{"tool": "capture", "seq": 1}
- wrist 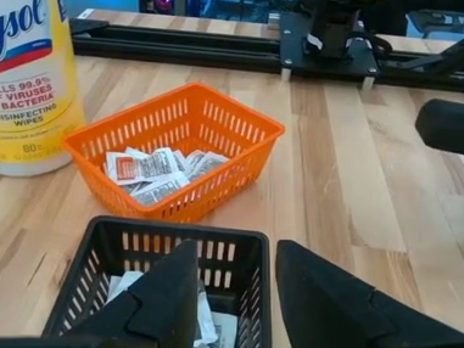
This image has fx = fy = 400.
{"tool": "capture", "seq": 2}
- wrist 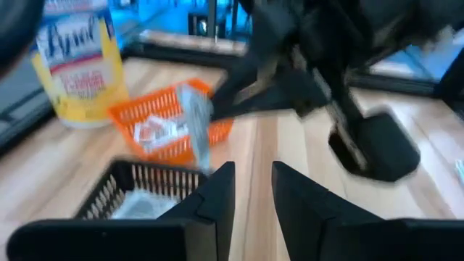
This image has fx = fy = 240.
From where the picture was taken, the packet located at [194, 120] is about 159mm away.
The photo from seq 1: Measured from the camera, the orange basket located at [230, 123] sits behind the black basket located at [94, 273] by 141mm.
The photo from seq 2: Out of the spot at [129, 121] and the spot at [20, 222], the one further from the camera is the spot at [129, 121].
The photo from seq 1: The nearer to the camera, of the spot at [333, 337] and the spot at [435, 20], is the spot at [333, 337].
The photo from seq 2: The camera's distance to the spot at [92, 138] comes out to 350mm.
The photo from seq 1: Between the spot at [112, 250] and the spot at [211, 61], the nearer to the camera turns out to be the spot at [112, 250].
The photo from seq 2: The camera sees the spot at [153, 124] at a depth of 355mm.
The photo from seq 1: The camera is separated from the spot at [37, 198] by 336mm.
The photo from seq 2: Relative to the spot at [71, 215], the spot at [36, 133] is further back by 91mm.
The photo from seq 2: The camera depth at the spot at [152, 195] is 268mm.
